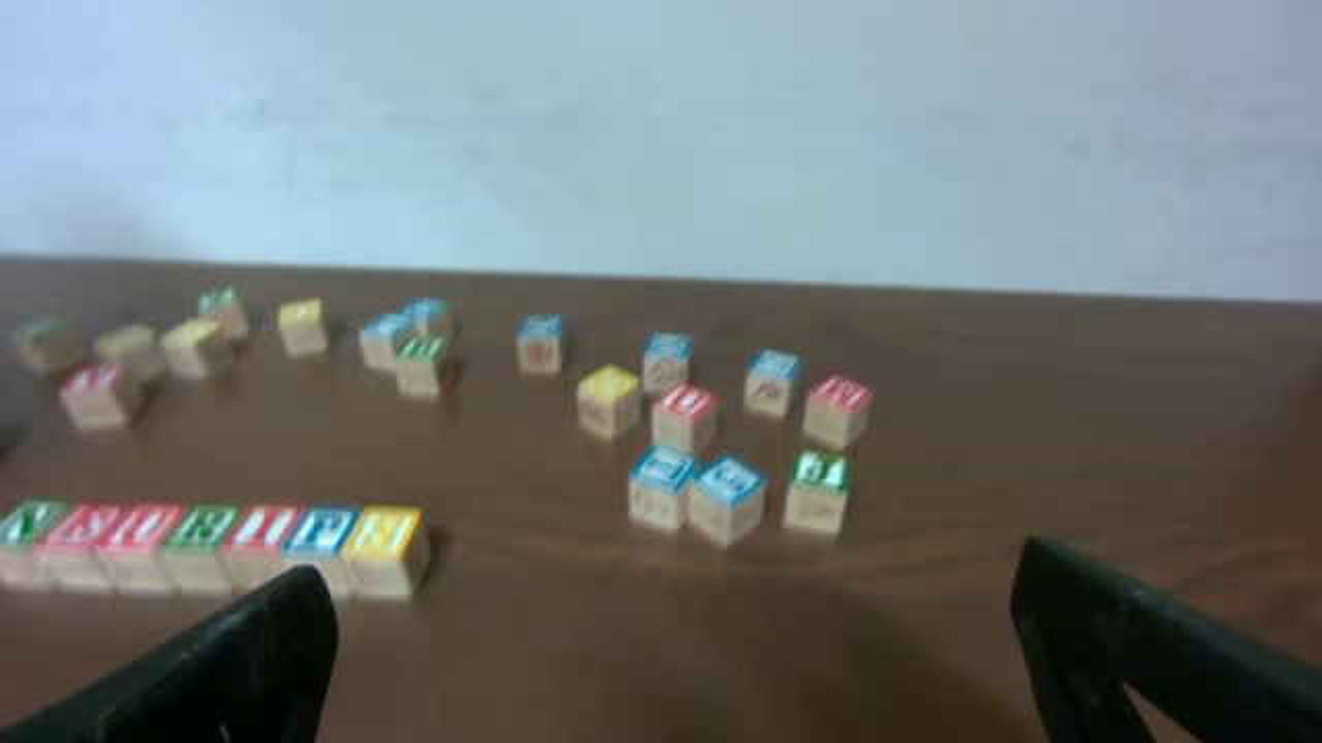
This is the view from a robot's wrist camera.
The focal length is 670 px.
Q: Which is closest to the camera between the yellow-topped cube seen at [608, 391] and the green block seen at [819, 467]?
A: the green block
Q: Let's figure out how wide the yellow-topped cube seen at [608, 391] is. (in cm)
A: 3.9 cm
